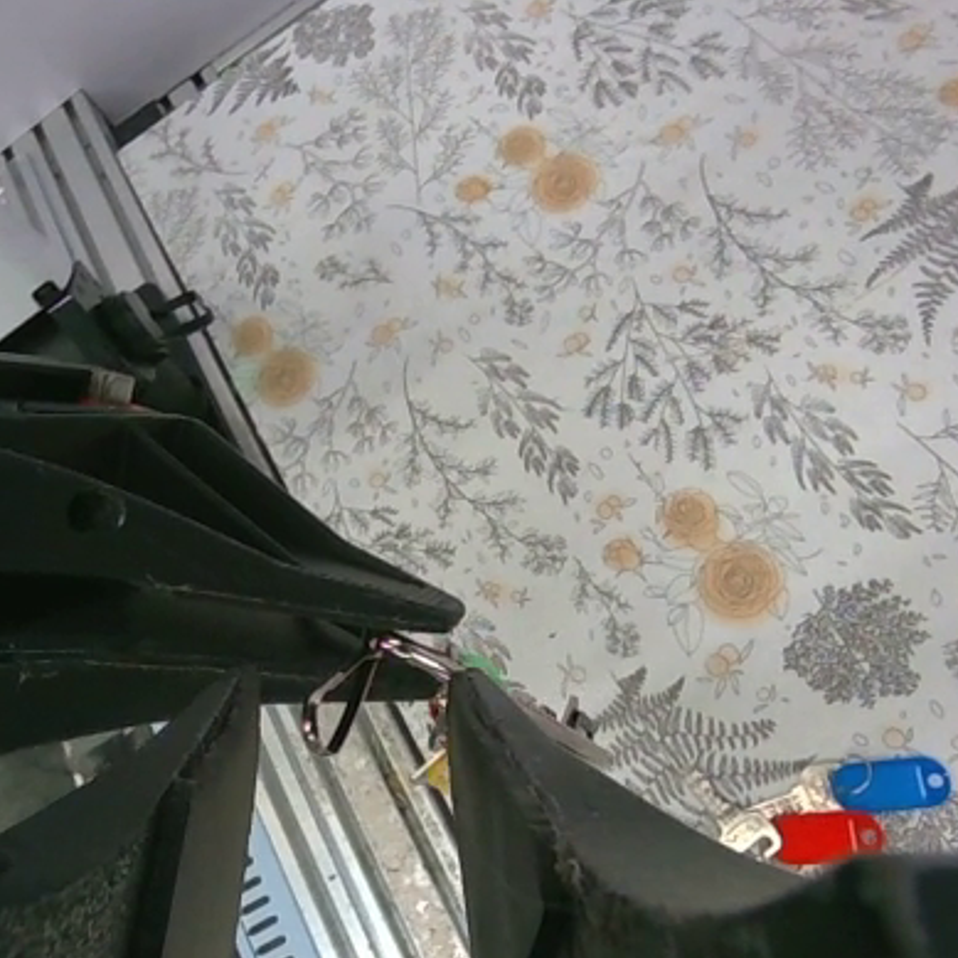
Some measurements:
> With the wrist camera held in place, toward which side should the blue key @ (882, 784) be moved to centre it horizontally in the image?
Left.
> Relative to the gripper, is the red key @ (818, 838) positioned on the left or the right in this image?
Right.
